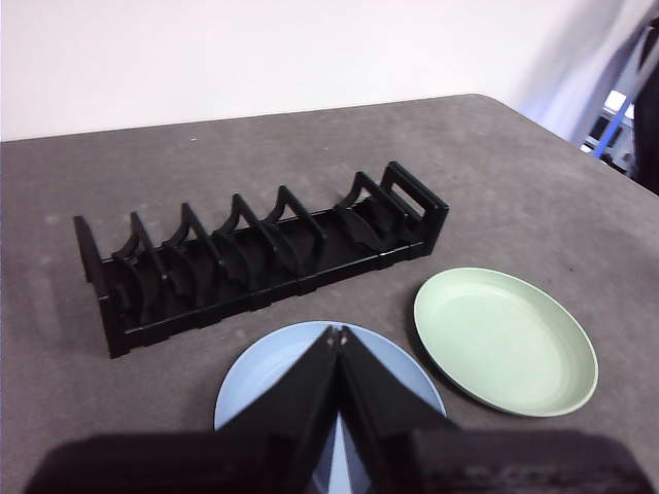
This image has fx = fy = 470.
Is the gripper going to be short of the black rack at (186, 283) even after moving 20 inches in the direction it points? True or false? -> False.
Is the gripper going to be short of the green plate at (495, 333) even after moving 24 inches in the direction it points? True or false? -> False.
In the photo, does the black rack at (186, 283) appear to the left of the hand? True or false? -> True.
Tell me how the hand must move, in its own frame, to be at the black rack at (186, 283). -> 15.6 centimetres to the left, 13.3 centimetres down, 32.7 centimetres forward.
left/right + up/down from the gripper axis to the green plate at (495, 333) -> 17.9 centimetres to the right, 20.6 centimetres down.
